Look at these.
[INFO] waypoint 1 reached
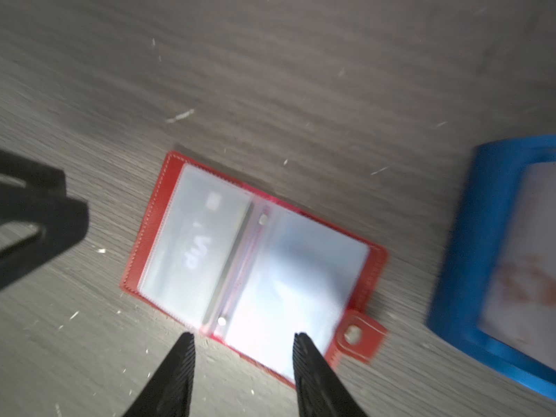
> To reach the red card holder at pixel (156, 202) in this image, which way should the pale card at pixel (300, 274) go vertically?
Up.
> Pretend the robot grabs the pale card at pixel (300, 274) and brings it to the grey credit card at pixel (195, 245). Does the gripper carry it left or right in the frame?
Left.
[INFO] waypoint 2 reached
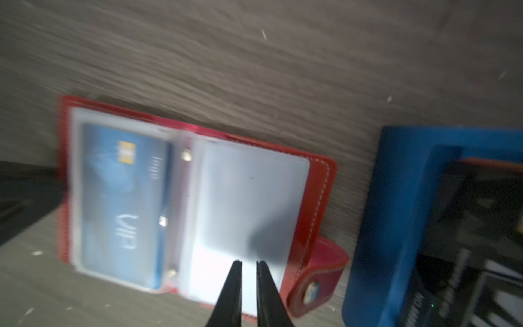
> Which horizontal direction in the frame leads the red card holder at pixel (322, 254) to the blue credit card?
Left.
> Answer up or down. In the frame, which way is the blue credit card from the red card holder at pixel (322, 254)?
Up.
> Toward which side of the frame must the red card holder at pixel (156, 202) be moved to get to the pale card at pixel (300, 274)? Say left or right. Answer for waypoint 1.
Right.
